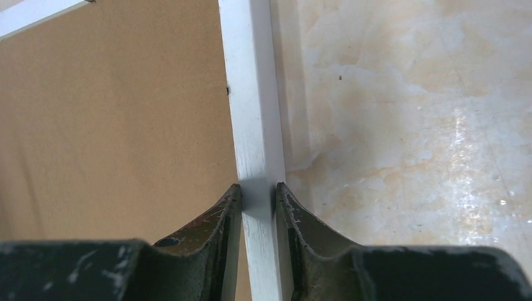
Is the brown backing board @ (117, 153) leftward or rightward of the gripper? Tell me briefly. Left, no doubt.
how far do the fingers have to go forward to get to the brown backing board @ (117, 153)
In cm, please. Tell me briefly. About 4.4 cm along the axis.
